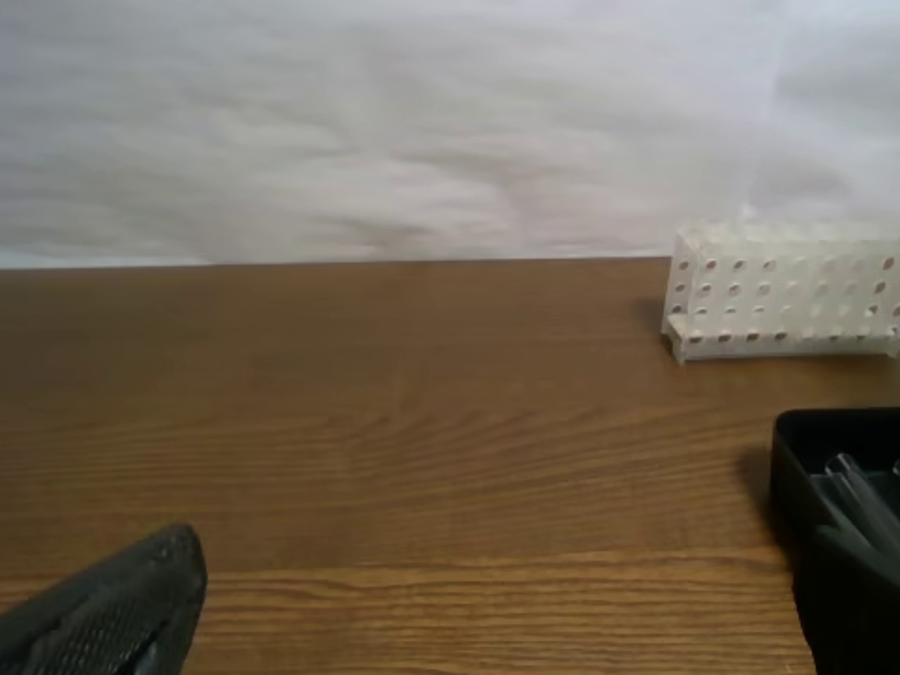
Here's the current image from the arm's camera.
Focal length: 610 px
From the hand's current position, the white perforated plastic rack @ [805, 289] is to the right.
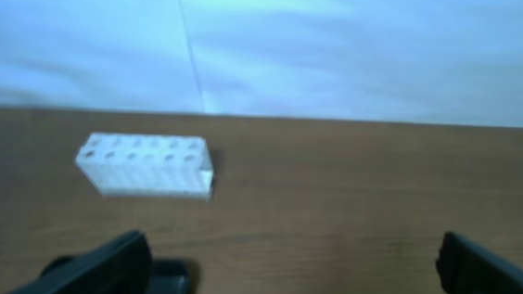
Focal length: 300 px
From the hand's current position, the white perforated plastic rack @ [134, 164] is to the left.
